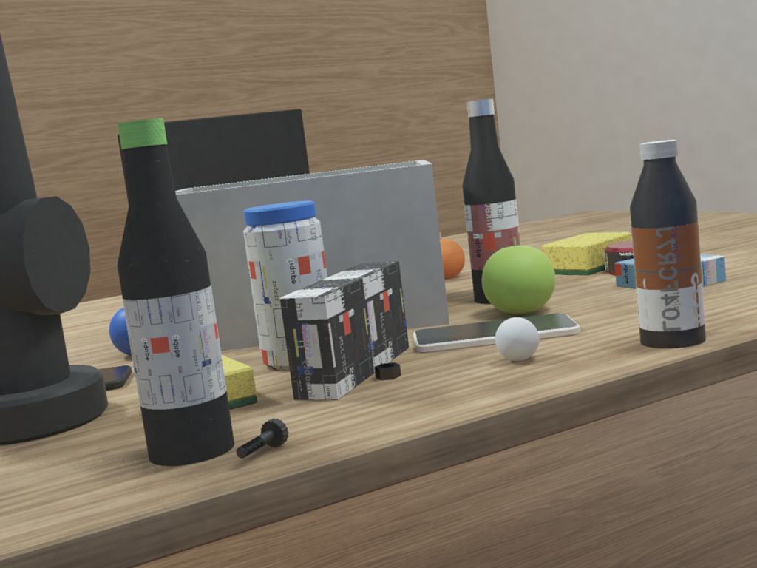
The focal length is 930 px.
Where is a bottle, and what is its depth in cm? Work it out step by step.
Position in the image: (169, 310)
Opposite edges: (139, 120), (193, 463)
Size in pixels = √((193 − 139)² + (463 − 120)²) = 347 px
True size ≈ 23.1 cm
Depth = focal length × true size / size in pixels = 930 × 23.1 / 347 = 61.9 cm
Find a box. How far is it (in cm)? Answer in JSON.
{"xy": [344, 329], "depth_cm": 75.7}
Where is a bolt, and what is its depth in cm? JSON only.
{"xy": [268, 437], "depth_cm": 62.8}
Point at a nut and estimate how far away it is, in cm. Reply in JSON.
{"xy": [387, 371], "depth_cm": 78.2}
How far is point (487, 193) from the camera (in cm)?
104.5
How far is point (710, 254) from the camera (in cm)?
123.2
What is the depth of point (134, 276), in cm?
60.9
